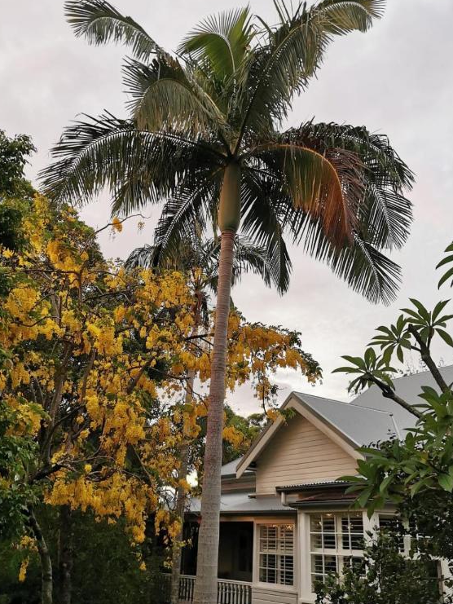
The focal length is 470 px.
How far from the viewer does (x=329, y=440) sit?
12509 mm

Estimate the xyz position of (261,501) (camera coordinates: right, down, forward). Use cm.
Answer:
(112, 631, 1451)

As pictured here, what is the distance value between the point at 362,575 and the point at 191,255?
10.8 meters

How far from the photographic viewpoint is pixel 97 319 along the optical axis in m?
7.76

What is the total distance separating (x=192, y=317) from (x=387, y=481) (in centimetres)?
762

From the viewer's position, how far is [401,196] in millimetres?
9841

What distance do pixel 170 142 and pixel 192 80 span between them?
1.23 meters

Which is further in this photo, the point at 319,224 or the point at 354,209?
the point at 319,224

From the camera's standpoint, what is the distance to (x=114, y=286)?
9088 mm

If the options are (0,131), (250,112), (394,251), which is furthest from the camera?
(394,251)

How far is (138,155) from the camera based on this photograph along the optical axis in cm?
911

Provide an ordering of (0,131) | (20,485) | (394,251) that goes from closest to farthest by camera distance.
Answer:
(20,485) < (0,131) < (394,251)

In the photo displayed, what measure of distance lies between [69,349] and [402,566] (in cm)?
632

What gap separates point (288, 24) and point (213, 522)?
8.24 metres

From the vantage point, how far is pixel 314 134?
29.7 ft

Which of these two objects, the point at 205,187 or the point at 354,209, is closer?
the point at 354,209

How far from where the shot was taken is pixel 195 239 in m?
12.2

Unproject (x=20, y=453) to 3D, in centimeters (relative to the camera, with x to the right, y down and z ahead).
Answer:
(-240, 177, 545)

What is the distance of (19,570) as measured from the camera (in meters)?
8.72

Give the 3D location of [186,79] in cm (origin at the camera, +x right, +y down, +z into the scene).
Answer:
(-69, -391, 834)

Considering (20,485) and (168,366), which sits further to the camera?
(168,366)

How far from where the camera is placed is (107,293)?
31.5ft

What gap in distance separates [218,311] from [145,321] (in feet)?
5.99
